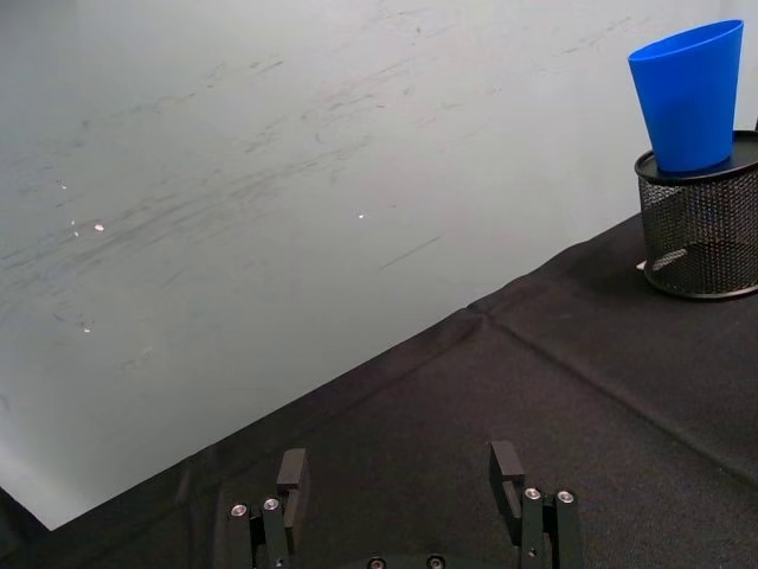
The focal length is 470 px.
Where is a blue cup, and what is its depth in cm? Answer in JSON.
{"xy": [685, 74], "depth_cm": 28.5}
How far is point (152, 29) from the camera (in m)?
0.55
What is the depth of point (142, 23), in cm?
54.3
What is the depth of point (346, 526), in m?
0.28
